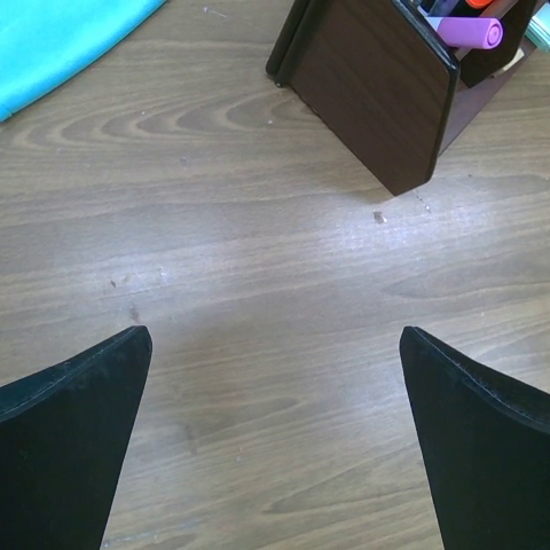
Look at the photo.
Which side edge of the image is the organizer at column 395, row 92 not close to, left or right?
left
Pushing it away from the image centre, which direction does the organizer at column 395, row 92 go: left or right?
right
